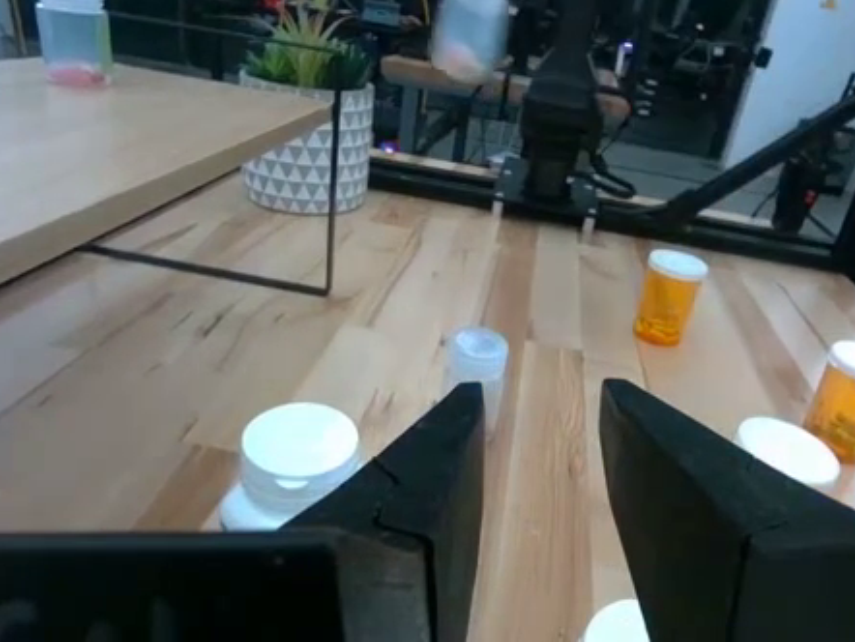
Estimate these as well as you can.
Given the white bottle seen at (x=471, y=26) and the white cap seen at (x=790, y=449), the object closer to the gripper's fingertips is the white cap.
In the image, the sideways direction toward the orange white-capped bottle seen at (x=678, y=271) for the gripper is right.
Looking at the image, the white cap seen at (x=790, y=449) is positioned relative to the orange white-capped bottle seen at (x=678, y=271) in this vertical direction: down.
